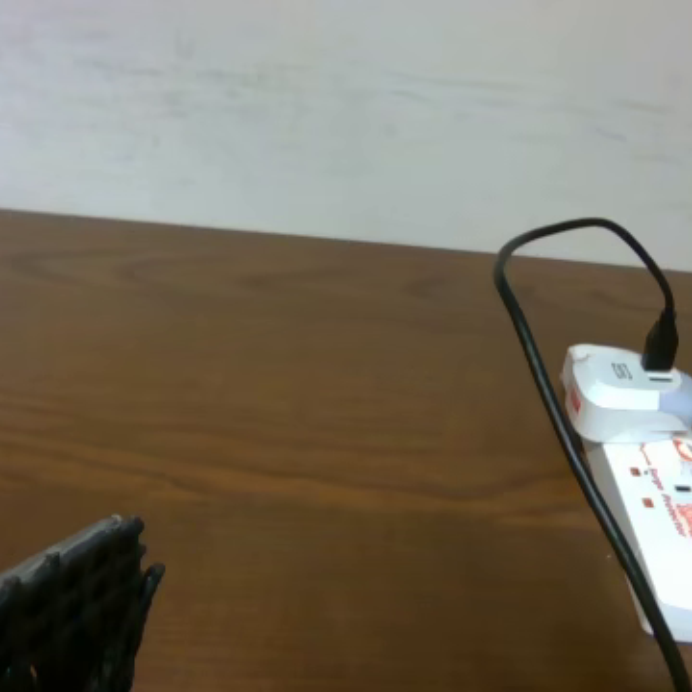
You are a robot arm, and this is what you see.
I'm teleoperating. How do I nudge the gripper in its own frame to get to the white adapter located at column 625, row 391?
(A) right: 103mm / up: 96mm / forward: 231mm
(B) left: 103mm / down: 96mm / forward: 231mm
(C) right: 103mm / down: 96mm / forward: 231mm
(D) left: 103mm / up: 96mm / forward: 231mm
C
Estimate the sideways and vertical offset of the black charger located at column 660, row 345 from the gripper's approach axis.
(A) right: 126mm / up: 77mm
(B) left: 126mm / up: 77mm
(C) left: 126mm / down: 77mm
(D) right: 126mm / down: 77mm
D
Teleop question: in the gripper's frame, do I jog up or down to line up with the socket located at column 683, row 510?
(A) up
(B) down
B
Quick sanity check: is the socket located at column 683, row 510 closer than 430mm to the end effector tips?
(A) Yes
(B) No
A
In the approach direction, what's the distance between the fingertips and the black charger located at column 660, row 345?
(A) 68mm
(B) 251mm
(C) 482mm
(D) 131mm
B
